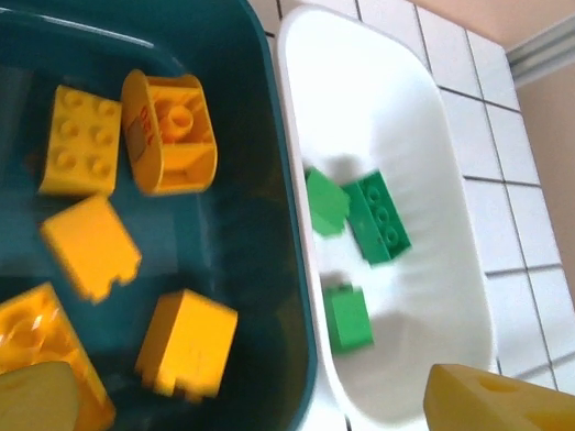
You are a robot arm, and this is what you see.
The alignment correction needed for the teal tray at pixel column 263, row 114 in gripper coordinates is 0.008 m right and 0.024 m up.
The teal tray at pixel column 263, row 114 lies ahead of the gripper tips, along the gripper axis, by 0.158 m.
